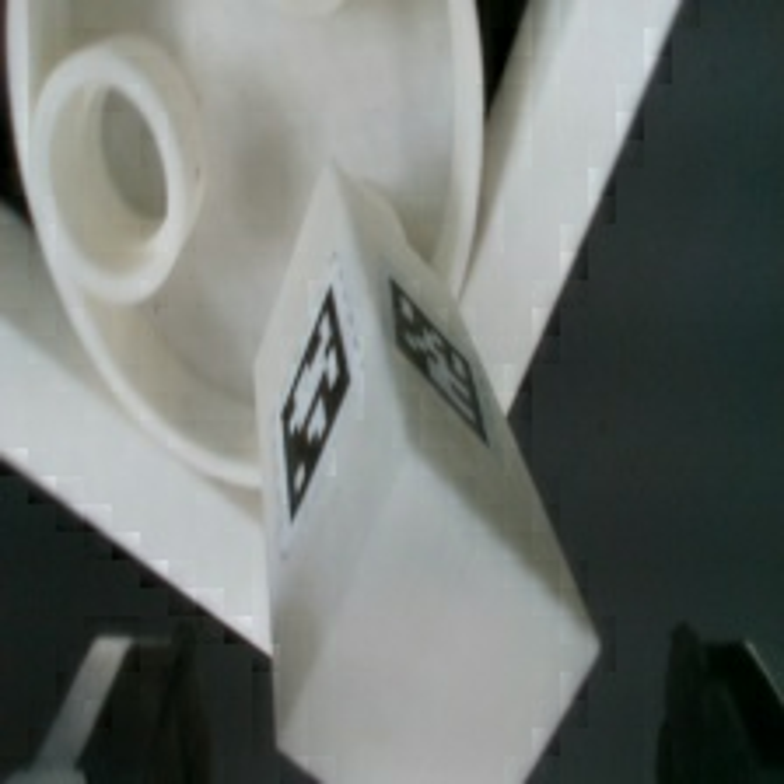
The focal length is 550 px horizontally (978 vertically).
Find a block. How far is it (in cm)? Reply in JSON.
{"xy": [432, 621], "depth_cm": 8.0}
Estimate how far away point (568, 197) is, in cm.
13.0
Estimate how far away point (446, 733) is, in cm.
8.6
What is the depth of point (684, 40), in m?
0.153
